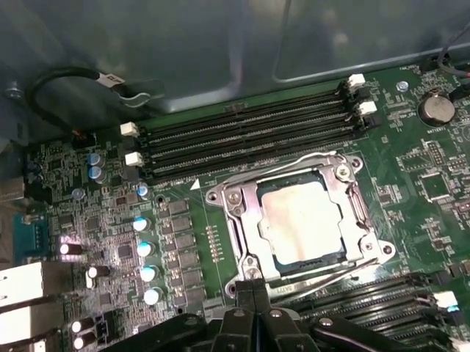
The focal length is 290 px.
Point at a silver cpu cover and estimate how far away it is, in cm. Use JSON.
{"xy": [297, 213], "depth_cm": 17.1}
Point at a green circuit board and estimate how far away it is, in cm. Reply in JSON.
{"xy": [413, 180], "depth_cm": 18.5}
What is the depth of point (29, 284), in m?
0.140
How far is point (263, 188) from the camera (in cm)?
18.0
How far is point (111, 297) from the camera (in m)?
0.166
